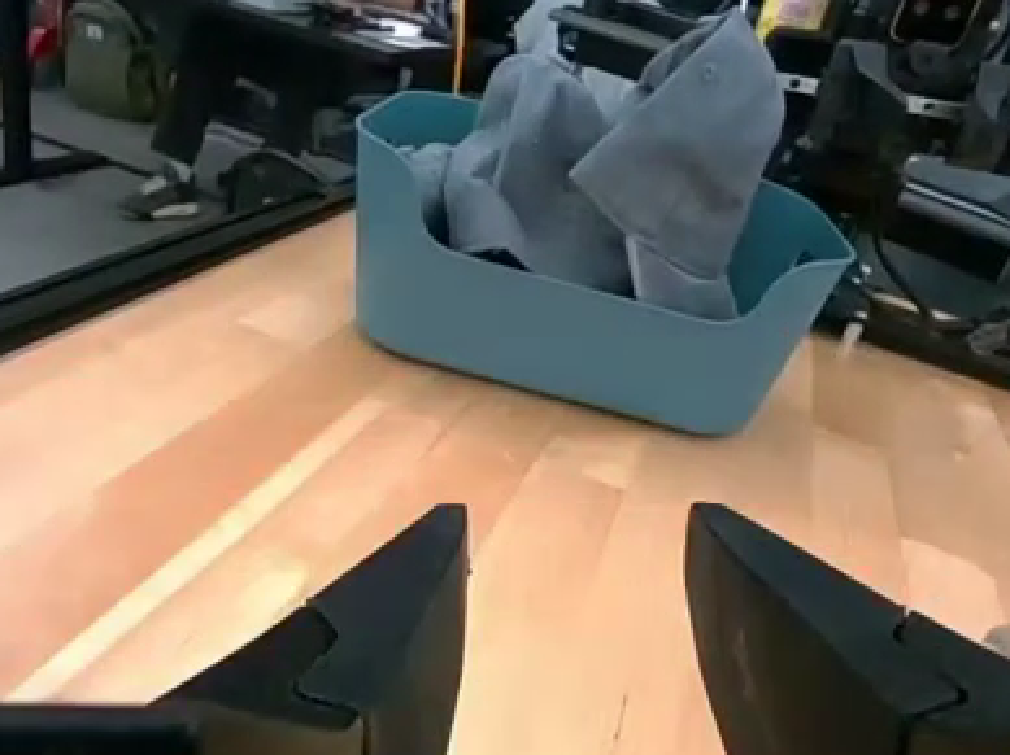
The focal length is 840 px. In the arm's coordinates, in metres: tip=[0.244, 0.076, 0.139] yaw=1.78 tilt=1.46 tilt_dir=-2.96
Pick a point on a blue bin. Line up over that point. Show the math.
Blue bin: at (562, 325)
Where the gripper would land: below the picture
Gap right in the picture ≈ 0.042 m
Gap up in the picture ≈ 0.326 m
Picture right, in the arm's axes = (cos(yaw), sin(yaw)) = (cos(1.78), sin(1.78)) = (-0.208, 0.978)
Picture up, in the arm's axes = (-sin(yaw), cos(yaw)) = (-0.978, -0.208)
Move = gap right * picture right + gap up * picture up = 0.042 * (-0.208, 0.978) + 0.326 * (-0.978, -0.208) = (-0.328, -0.027) m
New position = tip + move = (0.244, 0.076) + (-0.328, -0.027) = (-0.084, 0.049) m
Distance to move = sqrt((-0.328)^2 + (-0.027)^2) = 0.329 m
Lined up before the move (within 0.02 m)? 0.329 >= 0.02, so no
